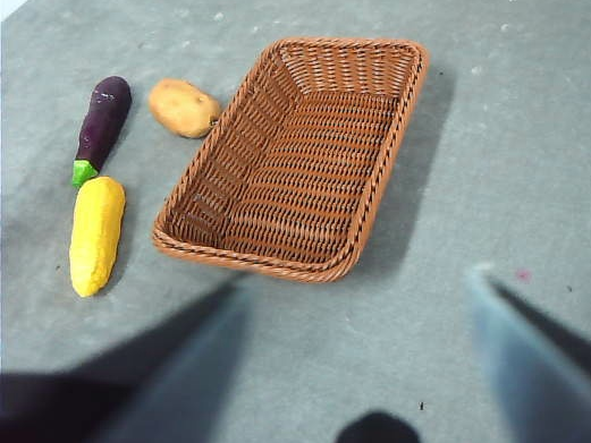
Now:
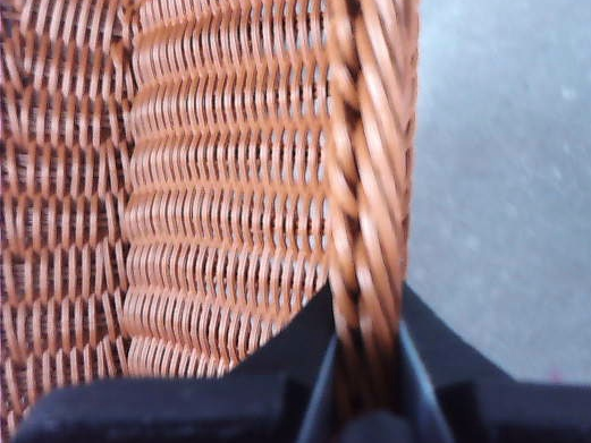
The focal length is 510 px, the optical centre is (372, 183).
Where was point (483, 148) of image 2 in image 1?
hidden
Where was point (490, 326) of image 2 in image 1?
[442, 235]
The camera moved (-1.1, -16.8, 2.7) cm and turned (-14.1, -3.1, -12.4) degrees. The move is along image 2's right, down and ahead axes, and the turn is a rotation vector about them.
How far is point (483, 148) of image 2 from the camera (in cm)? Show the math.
Same point in image 1: hidden, so can't triangulate
Depth ≈ 49.7 cm
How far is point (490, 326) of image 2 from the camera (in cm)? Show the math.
Same point in image 1: (442, 235)
Lens distortion: small
With the camera's turn undone = (442, 235) rotated by (14.1, 3.1, 12.4) degrees = (471, 127)
Shift in y = 127 − 326 = -199 px
Pixels from centre = 127 − 183 = -56 px
Depth = (focal length × move down − pixels from centre × move ahead) ÷ shift = (510 × (-16.8) − (-56) × 2.7) ÷ (-199) = (-8568 − (-151.2)) ÷ (-199) = -8416.8 ÷ (-199) = 42.3 cm
